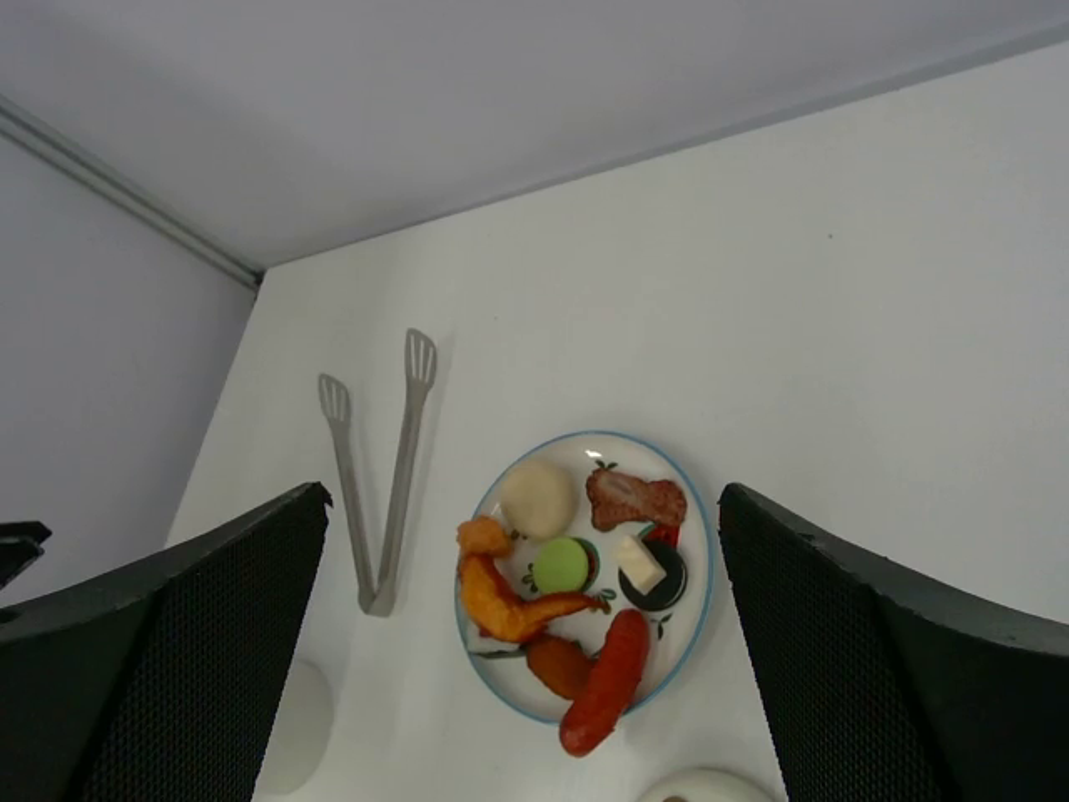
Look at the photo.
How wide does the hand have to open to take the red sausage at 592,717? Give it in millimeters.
27 millimeters

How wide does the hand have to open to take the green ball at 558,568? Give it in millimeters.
40 millimeters

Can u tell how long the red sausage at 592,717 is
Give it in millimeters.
91 millimeters

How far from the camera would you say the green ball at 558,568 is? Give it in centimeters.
47.0 centimeters

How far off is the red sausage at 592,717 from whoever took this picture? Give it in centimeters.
38.1 centimeters

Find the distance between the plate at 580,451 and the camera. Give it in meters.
0.508 meters

